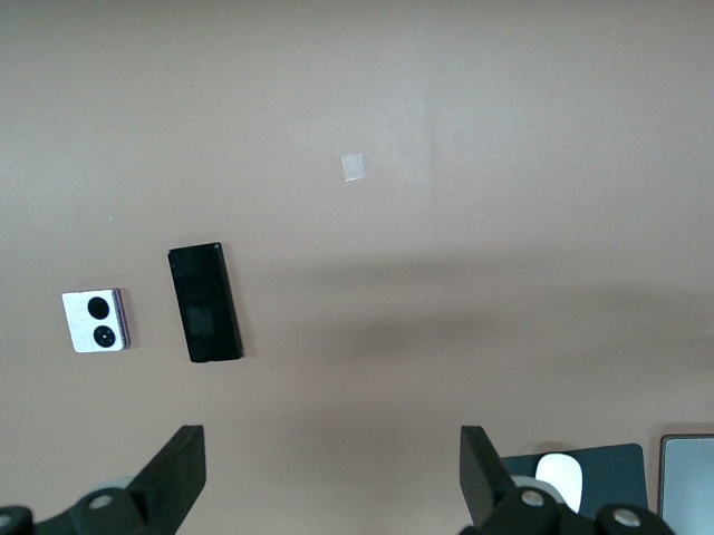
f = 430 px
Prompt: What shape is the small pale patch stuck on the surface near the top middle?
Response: roughly square

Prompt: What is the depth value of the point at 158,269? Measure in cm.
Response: Depth: 57.1 centimeters.

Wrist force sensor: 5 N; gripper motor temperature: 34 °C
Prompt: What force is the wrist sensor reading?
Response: 5 N

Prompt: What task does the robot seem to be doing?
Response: It seems to be getting ready to pick up or move a device on the table.

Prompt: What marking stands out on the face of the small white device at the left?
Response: two black circles

